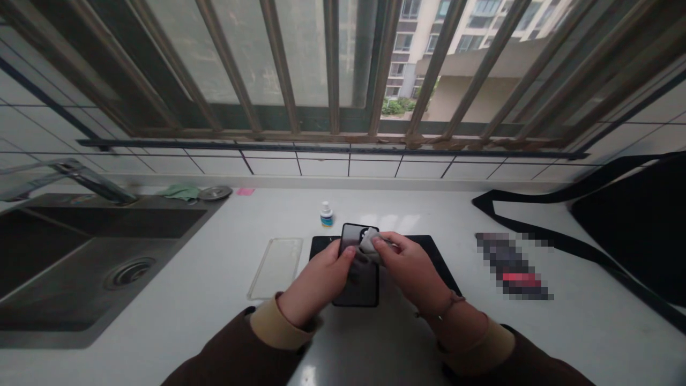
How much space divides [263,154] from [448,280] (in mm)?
588

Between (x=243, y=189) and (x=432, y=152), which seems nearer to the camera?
(x=432, y=152)

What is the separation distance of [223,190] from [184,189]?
10.0 cm

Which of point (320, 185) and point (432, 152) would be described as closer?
point (432, 152)

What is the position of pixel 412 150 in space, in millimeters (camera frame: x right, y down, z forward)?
(176, -159, 470)

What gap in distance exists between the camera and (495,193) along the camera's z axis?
541 millimetres

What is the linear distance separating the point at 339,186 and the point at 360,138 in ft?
0.64

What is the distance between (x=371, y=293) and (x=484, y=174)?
0.58m

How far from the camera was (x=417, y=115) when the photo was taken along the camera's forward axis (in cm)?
40.9

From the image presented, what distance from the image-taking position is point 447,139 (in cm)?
45.0

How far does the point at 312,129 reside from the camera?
21.12 inches

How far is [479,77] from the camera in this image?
1.149ft

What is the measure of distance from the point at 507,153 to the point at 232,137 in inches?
29.35

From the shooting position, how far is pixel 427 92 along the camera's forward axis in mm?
372

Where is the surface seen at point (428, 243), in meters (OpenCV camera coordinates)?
(0.188, 0.154, 0.402)

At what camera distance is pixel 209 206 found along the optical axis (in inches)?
19.22

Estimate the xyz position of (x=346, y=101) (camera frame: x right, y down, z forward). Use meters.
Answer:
(-0.004, -0.368, 0.514)

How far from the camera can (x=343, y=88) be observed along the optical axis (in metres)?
0.49

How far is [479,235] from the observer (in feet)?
1.39

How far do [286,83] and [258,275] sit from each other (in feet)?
1.70
